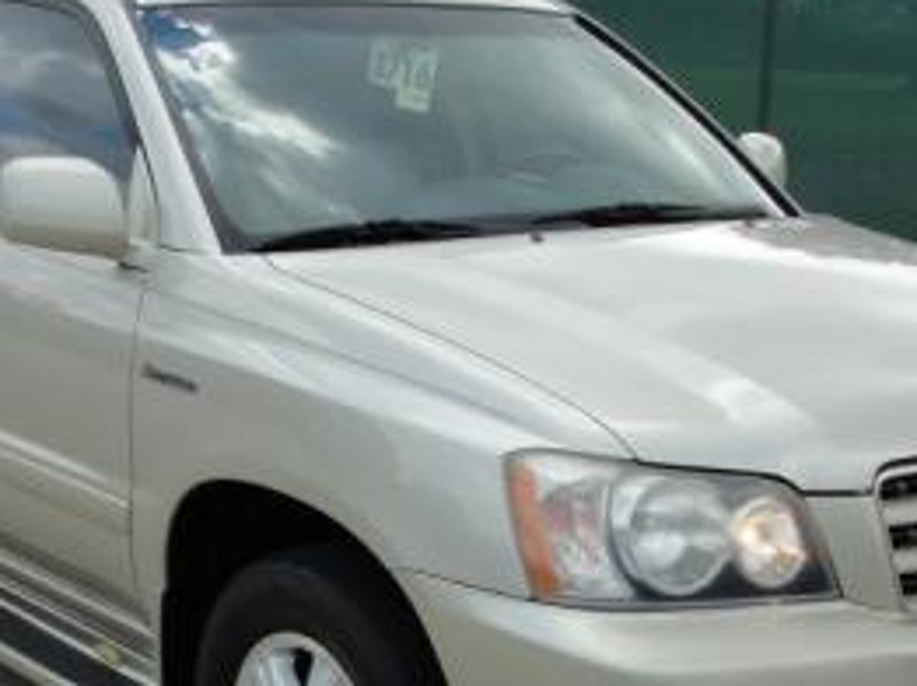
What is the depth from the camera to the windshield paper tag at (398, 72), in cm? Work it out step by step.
Edges: (404, 39), (404, 111)
True size parallel to the image plane ≈ 16.3 cm
Size in pixels = 111 − 39 = 72 px
Focal length ≈ 1870 px
Distance from the camera = focal length × true size ÷ size in pixels = 1870 × 16.3 ÷ 72 = 423.3 cm
